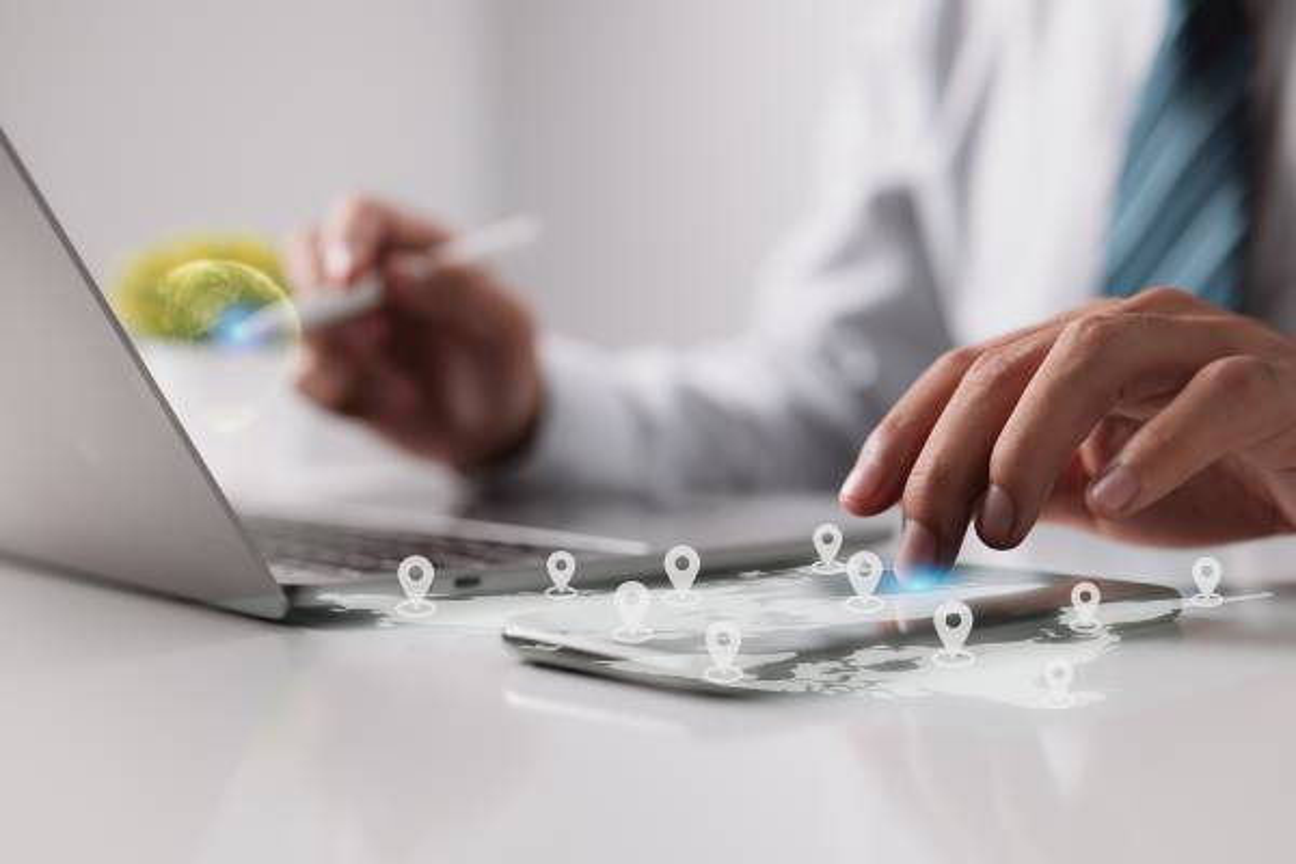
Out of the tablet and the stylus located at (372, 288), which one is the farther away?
the stylus
